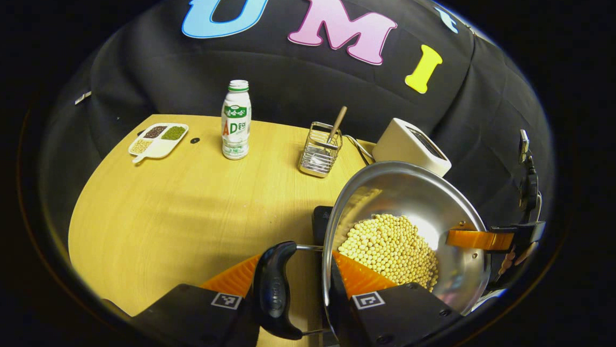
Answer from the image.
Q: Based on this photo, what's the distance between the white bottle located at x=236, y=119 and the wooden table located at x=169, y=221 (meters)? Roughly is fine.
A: The distance of the white bottle located at x=236, y=119 from the wooden table located at x=169, y=221 is about 0.26 meters.
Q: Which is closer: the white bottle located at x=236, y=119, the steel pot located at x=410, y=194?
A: When the white bottle located at x=236, y=119 and the steel pot located at x=410, y=194 are compared by distance to the camera, the closer is the steel pot.
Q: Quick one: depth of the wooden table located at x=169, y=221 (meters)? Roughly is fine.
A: Relative to the camera, the wooden table located at x=169, y=221 sits at a depth of 0.22 meters.
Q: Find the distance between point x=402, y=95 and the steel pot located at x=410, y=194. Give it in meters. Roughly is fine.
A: From point x=402, y=95 to the steel pot located at x=410, y=194 it is 0.58 meters.
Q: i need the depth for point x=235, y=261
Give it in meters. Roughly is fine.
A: Judging by eye, point x=235, y=261 is 0.21 meters from the camera.
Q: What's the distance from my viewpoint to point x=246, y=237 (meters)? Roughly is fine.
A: Point x=246, y=237 has a depth from the camera of 0.25 meters.
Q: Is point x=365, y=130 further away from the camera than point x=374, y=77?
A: Yep.
